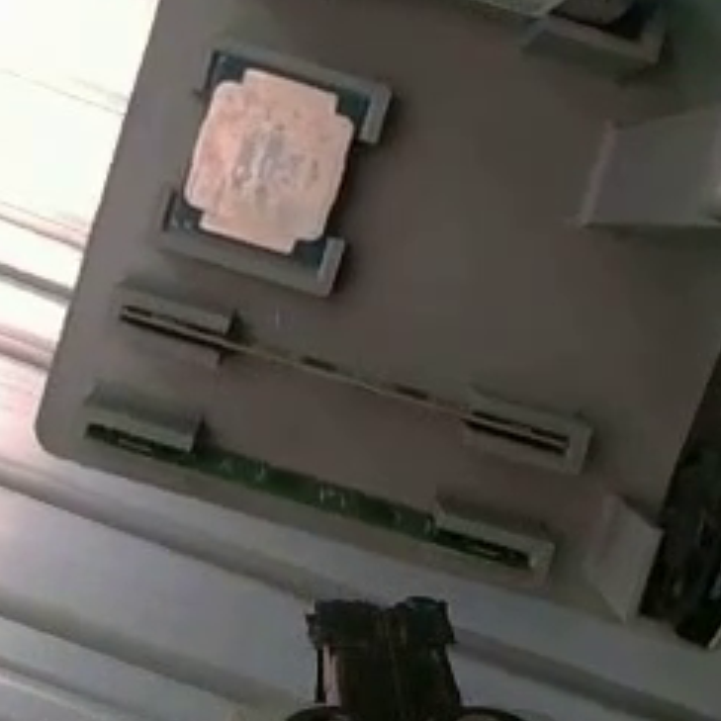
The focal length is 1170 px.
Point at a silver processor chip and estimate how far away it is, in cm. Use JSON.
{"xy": [274, 137], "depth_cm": 34.3}
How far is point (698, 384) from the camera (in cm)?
35.9
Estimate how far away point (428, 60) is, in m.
0.354
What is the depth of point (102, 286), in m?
0.359
